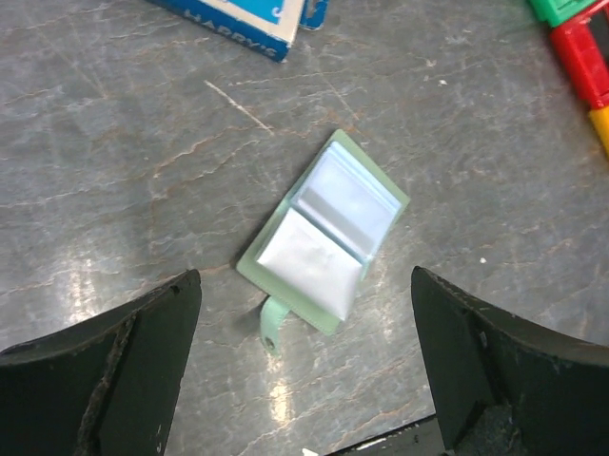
[request] How far into the scene is the spot at pixel [538, 254], counting from the camera? Round it.
[reply] 46 cm
[request] Let me know the depth of the spot at pixel [155, 194]. Round it.
[reply] 28 cm
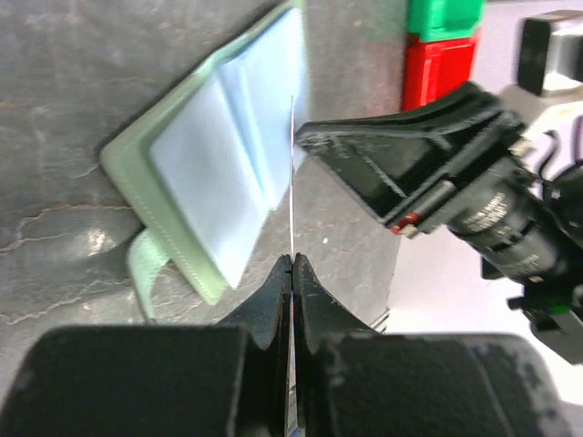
[request] How far into the scene is the spot at pixel [111, 129], counting from the camera? Round it.
[reply] 13 cm
[request] Let me know the depth of the spot at pixel [396, 238]. Round it.
[reply] 73 cm
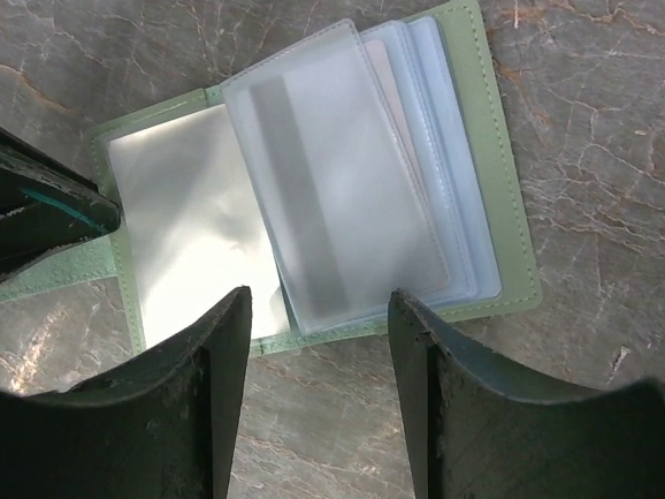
[request] How far into the scene is the spot at pixel [349, 201], counting from the camera? Round it.
[reply] 15 cm
[request] Let me know the depth of the spot at pixel [206, 346]. Round it.
[reply] 10 cm
